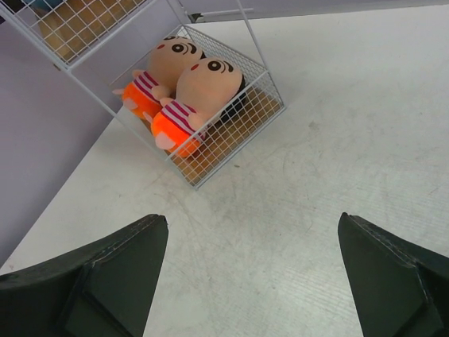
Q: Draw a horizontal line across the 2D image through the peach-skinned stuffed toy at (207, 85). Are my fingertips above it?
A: No
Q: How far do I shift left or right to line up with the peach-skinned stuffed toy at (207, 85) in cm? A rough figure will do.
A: Left 6cm
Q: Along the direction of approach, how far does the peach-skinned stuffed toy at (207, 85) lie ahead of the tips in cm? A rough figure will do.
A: Approx. 31cm
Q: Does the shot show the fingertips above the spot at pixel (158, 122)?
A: No
